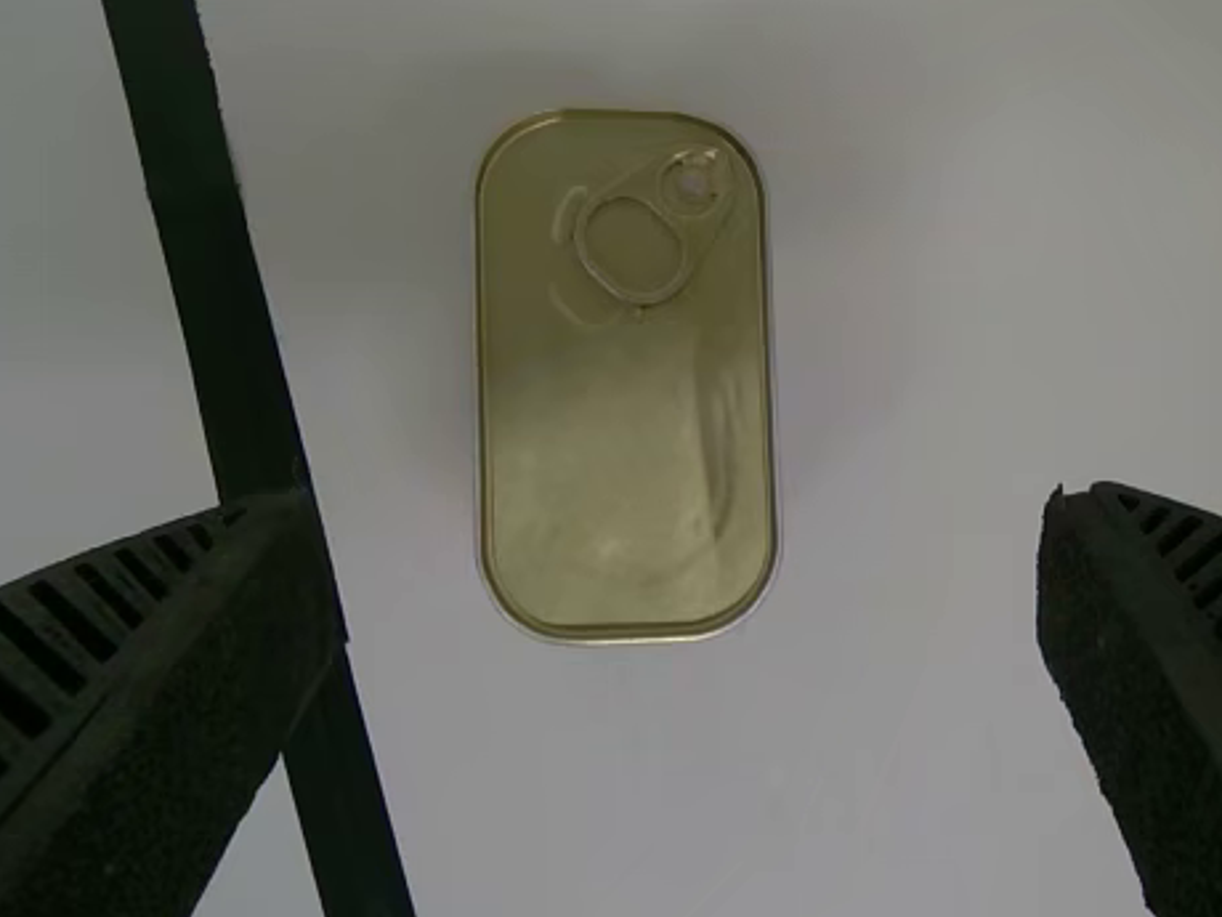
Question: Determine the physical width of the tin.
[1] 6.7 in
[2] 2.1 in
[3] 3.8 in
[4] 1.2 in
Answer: [2]

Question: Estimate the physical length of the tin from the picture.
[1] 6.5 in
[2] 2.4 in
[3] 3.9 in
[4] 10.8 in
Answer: [3]

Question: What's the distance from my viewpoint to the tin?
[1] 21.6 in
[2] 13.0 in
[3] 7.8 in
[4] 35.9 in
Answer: [3]

